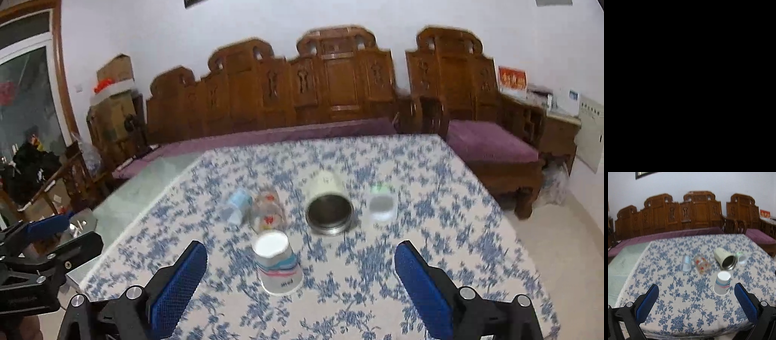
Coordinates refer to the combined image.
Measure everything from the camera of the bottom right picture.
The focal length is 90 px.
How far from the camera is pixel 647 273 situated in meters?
0.493

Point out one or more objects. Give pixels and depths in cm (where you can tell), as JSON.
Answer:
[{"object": "blue floral tablecloth", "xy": [682, 304], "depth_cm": 33.0}, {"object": "white paper cup", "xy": [722, 283], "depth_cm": 31.5}, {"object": "small white cup", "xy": [741, 258], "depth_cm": 48.6}, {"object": "small clear plastic cup", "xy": [685, 263]}, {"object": "cream metal-lined cup", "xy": [725, 257], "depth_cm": 42.6}, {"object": "carved wooden bench", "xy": [682, 214], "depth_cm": 142.6}]

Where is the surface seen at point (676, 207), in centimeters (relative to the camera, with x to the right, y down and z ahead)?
(-26.9, -79.1, 138.2)

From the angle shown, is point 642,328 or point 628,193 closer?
point 642,328

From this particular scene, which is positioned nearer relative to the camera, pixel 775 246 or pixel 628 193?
pixel 775 246

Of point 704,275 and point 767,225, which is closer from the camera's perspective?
point 704,275

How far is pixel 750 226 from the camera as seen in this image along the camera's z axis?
143.9cm

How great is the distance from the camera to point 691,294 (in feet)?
1.202

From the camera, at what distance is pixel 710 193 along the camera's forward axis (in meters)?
1.277

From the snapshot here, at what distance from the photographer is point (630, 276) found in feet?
1.566

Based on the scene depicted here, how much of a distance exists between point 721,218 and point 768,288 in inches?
52.79

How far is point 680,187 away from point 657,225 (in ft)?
2.511

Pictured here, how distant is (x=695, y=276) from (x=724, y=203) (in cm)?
147.5

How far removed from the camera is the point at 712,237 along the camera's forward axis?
2.820 ft

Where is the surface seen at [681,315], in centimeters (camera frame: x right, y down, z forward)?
(-3.9, 21.3, 28.9)

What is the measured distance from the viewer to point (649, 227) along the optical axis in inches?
58.18

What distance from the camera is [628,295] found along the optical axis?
0.357 m

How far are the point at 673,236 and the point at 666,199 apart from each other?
692mm
